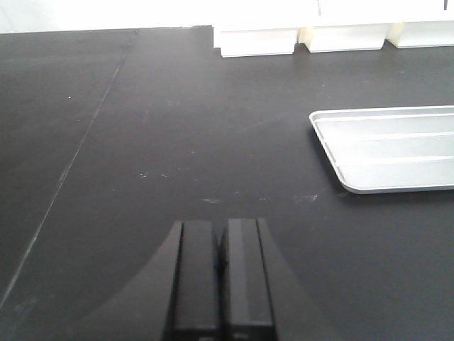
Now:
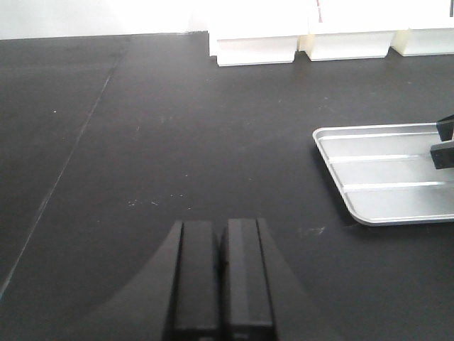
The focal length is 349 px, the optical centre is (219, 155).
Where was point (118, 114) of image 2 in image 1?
[128, 100]
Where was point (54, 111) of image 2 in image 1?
[69, 97]
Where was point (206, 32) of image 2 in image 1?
[211, 26]
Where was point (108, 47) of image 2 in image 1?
[117, 40]
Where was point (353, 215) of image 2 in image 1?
[344, 185]
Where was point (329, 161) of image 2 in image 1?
[324, 140]
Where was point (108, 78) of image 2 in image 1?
[118, 68]
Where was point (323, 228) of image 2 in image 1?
[316, 196]
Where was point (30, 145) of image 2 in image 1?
[48, 126]
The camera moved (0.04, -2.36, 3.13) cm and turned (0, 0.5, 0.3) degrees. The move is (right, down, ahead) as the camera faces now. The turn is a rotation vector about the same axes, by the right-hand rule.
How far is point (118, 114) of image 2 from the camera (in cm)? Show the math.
Same point in image 1: (128, 100)
Lens distortion: small
Corrected for the turn = (128, 100) rotated by (0, -0.5, -0.3) degrees = (124, 100)
Parallax in y = 100 - 114 = -14 px
Pixels from centre = 100 - 155 = -55 px
Depth = (focal length * move down - pixels from centre * move ahead) / parallax = (349 * (-2.36) - (-55) * 3.13) / (-14) = (-823.64 - (-172.15)) / (-14) = -651.49 / (-14) = 46.5 cm
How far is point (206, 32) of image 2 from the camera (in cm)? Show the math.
Same point in image 1: (211, 26)
Lens distortion: small
Corrected for the turn = (211, 26) rotated by (0, -0.5, -0.3) degrees = (207, 26)
Parallax in y = 26 - 32 = -6 px, too small to triangulate
Depth ~ 74.4 cm
